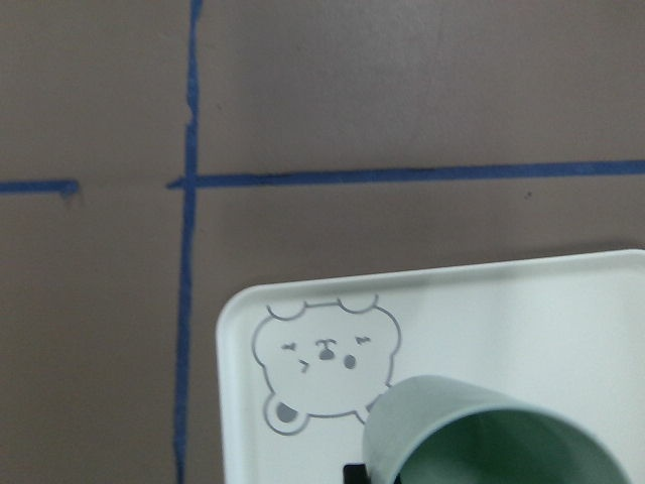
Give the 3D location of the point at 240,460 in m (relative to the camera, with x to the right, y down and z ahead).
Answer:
(-0.057, 0.149, 0.316)

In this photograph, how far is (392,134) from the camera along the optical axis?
1.093 ft

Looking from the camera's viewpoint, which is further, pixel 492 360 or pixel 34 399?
pixel 34 399

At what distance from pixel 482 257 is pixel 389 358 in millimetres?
94

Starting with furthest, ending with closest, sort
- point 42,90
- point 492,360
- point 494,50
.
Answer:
point 42,90, point 494,50, point 492,360

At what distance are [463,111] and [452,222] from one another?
8.0 cm

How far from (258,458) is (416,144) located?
243mm

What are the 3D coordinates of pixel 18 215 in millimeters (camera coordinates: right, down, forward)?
(-232, -19, 354)

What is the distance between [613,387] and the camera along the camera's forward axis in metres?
0.302

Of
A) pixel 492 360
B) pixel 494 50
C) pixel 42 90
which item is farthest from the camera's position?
pixel 42 90

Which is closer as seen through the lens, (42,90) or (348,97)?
(348,97)

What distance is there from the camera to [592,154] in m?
0.319

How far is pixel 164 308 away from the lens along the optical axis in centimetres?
33.6

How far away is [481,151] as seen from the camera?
0.326 metres

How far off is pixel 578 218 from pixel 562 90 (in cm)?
9.1

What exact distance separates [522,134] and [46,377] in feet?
1.256

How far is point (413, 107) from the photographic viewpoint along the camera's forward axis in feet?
1.095

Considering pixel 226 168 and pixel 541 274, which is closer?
pixel 541 274

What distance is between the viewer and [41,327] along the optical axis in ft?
1.127

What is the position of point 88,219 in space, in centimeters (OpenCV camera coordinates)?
(-17.6, -1.6, 34.8)

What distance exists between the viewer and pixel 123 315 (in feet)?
1.111

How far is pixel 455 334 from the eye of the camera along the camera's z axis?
31.5 cm

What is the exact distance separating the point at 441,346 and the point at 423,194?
105mm
